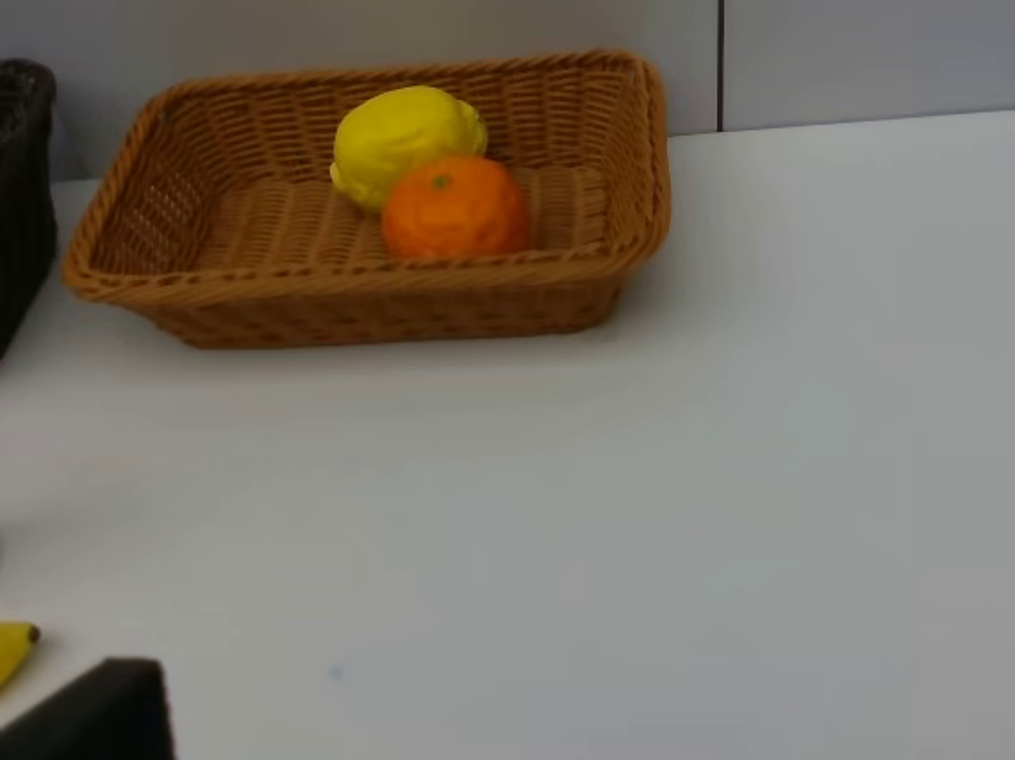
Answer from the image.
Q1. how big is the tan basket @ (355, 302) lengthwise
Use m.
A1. The real-world length of the tan basket @ (355, 302) comes to approximately 0.299 metres.

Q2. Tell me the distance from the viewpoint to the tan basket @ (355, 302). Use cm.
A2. Along the camera's viewing axis, the tan basket @ (355, 302) is 53.4 centimetres out.

